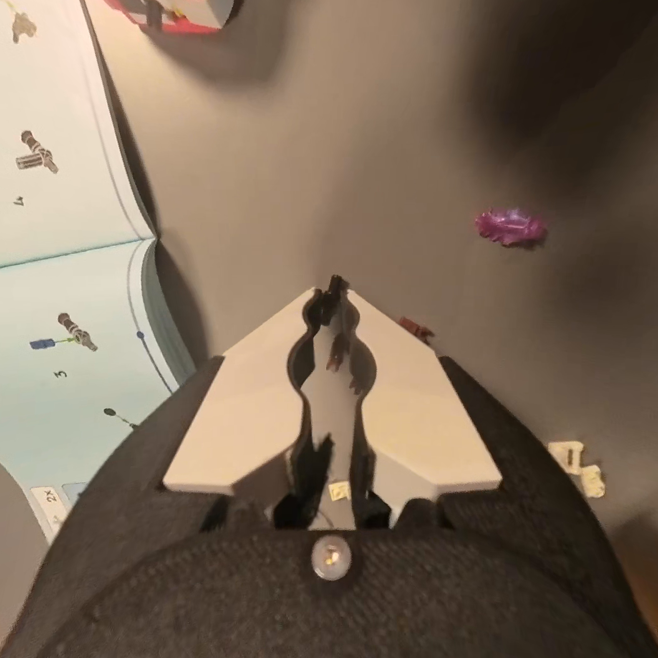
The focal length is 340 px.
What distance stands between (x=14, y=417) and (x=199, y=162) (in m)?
0.155

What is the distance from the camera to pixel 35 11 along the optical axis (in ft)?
0.432

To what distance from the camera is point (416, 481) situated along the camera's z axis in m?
0.065

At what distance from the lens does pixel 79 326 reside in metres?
0.144

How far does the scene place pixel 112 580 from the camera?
0.169 feet

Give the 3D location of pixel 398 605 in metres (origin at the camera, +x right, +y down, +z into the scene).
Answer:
(0.009, 0.037, 0.045)

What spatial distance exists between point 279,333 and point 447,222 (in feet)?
0.289

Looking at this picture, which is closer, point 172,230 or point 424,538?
point 424,538

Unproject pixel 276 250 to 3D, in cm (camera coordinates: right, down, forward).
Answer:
(-2.3, -3.5, 15.1)

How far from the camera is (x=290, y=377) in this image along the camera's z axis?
0.089 meters

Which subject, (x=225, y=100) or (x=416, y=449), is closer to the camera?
(x=416, y=449)

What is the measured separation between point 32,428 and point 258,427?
0.561 feet

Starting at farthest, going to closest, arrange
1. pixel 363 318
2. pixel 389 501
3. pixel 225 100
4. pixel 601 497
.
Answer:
1. pixel 601 497
2. pixel 225 100
3. pixel 363 318
4. pixel 389 501

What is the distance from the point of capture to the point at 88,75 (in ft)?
0.443

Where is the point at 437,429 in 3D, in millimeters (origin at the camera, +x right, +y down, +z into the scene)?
(24, 22, 74)

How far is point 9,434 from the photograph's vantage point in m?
0.178

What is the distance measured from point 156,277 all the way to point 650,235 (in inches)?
8.25

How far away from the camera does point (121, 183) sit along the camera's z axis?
14.2 cm

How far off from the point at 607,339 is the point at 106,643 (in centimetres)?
19.0

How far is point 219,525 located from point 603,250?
17.0 centimetres

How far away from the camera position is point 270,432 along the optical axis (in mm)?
74

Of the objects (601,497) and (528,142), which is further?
(601,497)

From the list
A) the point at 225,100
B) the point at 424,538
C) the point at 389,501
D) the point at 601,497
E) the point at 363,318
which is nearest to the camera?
the point at 424,538
